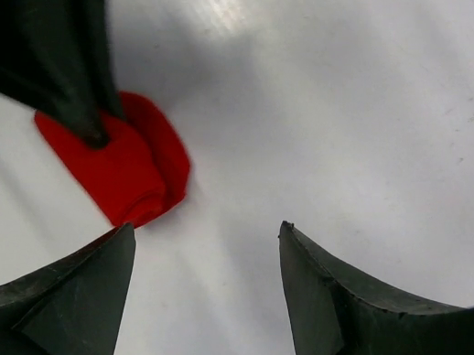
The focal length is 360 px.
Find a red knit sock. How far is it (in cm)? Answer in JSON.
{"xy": [117, 174], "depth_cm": 19.1}
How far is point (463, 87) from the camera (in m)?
0.20
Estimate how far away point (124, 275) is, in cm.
13.8
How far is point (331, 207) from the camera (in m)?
0.21
